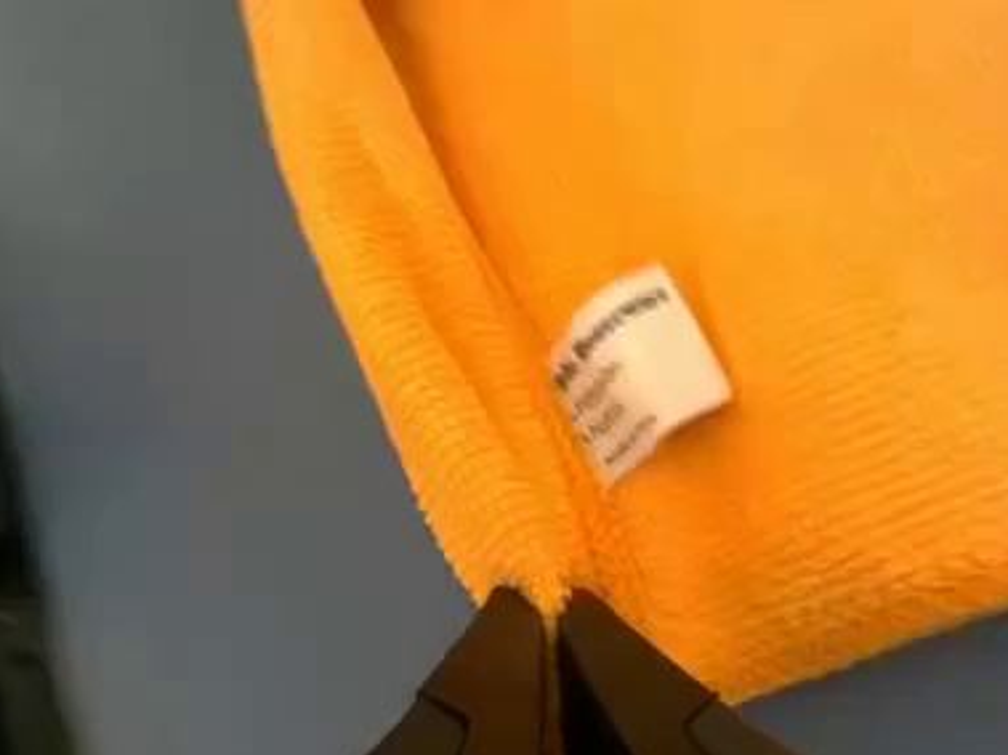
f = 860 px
Q1. need width of the white tag @ column 639, row 373
A1. 22 mm.

Q2. Let me know the depth of the towel @ column 844, row 293.
A2. 118 mm.

Q3. From the camera, how far is the white tag @ column 639, row 373?
A3. 120 mm.

